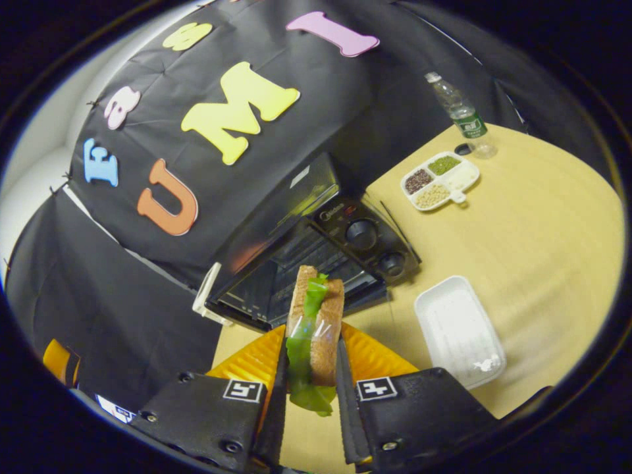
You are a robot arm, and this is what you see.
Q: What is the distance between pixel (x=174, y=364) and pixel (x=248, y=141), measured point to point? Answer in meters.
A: Approximately 1.270 m.
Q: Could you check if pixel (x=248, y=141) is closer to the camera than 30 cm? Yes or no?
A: No.
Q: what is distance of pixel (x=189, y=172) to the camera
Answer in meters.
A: Approximately 0.625 m.
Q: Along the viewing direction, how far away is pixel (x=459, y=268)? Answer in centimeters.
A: Approximately 25.4 cm.
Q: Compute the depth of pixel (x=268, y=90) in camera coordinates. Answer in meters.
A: Approximately 0.469 m.
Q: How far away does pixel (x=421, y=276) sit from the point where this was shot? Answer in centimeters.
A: Approximately 29.9 cm.
